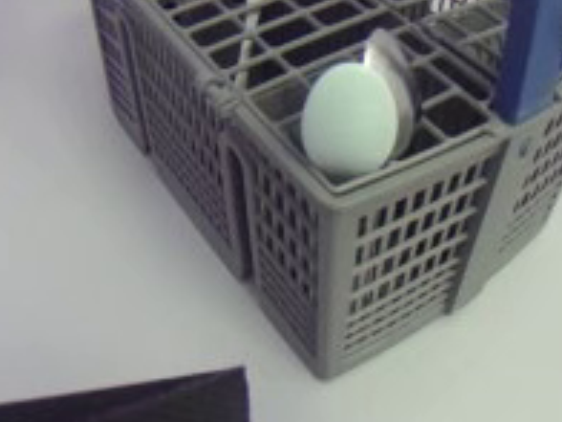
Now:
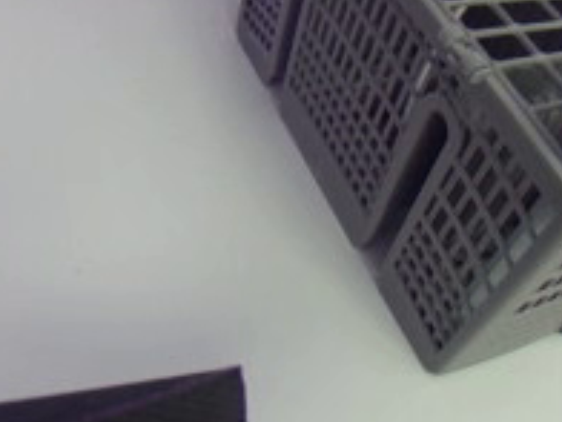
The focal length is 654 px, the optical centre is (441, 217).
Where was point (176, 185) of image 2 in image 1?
[79, 264]
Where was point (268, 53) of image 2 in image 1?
[135, 126]
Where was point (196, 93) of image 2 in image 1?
[87, 177]
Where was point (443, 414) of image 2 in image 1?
[339, 415]
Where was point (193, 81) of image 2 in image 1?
[83, 168]
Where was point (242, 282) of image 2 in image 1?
[144, 335]
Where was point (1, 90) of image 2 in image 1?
out of view
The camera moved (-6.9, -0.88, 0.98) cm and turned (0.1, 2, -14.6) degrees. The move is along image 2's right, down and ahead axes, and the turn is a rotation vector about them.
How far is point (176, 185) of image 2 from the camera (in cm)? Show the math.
Same point in image 1: (79, 264)
Lens distortion: too large to triangulate
Depth ≈ 25.9 cm
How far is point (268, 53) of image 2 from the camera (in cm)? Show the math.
Same point in image 1: (135, 126)
Lens distortion: too large to triangulate
Depth ≈ 29.6 cm
